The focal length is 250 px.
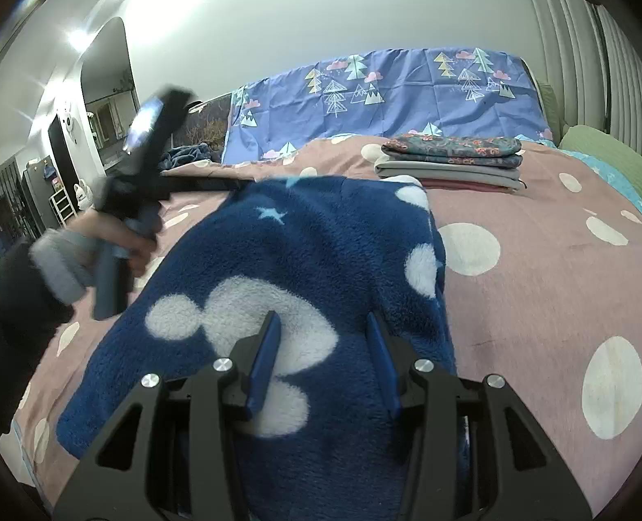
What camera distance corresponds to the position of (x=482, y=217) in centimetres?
22.9

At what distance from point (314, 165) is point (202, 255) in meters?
0.61

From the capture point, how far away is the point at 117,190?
145 millimetres

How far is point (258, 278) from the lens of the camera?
117 millimetres

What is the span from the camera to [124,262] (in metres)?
0.18

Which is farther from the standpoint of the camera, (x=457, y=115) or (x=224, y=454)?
(x=457, y=115)

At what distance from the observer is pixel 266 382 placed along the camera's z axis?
0.267ft

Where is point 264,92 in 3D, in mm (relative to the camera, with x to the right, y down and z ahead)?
(-282, -831, 1016)

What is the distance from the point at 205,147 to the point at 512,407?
1409mm

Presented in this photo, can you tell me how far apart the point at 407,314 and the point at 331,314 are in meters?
0.04

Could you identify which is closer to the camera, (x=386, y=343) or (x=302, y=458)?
(x=302, y=458)

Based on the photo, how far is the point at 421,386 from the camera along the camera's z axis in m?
0.07

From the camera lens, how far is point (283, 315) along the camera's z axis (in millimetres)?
109

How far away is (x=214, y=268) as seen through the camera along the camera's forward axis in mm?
119

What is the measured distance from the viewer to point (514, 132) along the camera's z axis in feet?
2.18

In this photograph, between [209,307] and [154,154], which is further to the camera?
[154,154]

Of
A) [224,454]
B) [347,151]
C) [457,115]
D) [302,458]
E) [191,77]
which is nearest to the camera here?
[224,454]

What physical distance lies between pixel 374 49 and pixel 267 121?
2.087 ft

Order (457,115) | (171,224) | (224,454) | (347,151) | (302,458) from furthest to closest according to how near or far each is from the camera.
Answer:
(457,115), (347,151), (171,224), (302,458), (224,454)

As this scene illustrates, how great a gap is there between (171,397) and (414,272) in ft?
0.38

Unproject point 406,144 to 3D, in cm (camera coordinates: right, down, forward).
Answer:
(12.9, -17.4, 33.2)

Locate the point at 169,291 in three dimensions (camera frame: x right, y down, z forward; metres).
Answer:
(-0.078, 0.016, 0.111)

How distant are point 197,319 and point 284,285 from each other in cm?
4.5
